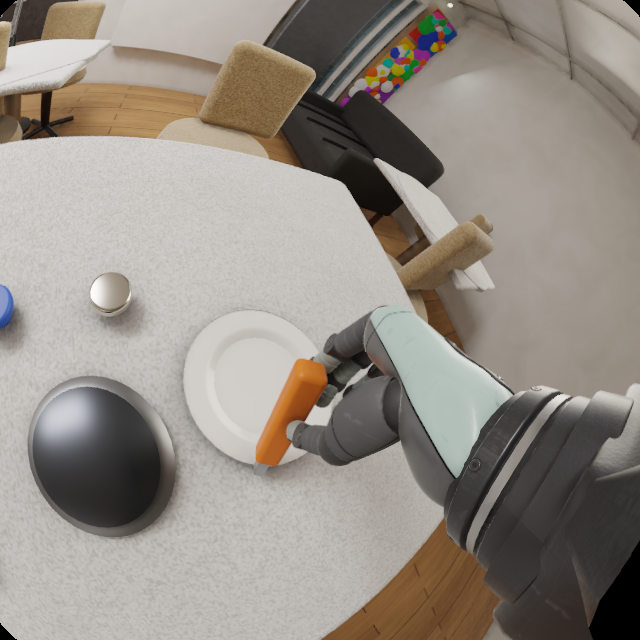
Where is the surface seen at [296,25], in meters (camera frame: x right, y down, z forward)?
(-0.231, -2.896, 1.436)

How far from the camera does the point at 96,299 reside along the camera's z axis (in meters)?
0.19

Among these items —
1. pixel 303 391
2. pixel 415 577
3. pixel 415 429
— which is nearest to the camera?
pixel 415 429

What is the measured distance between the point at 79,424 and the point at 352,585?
1.150ft

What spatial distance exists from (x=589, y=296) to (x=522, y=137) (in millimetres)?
1692

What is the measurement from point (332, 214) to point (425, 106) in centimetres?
329.8

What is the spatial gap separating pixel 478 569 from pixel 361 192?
11.164 feet

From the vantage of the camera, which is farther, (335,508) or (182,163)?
(182,163)

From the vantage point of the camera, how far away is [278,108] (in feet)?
3.30

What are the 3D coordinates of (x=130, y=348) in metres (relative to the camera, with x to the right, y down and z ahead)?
(-0.189, 0.028, 0.218)

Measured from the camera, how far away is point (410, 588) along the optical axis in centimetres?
94.0

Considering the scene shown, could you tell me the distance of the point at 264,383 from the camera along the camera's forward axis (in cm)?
28.7

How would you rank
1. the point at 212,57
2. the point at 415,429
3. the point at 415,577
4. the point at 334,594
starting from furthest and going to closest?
the point at 212,57, the point at 415,577, the point at 334,594, the point at 415,429

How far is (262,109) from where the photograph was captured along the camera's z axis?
98.0 centimetres

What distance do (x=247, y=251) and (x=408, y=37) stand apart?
151.43 inches

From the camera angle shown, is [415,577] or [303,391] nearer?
[303,391]

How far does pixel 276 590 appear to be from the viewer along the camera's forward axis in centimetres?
17.4

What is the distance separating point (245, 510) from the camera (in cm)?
21.1

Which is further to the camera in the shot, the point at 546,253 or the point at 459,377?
the point at 546,253

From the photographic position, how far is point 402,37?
5.867 feet

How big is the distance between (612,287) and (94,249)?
307.2 cm

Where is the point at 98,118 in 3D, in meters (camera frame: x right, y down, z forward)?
(-1.698, -1.545, 1.092)

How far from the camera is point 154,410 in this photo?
0.20m
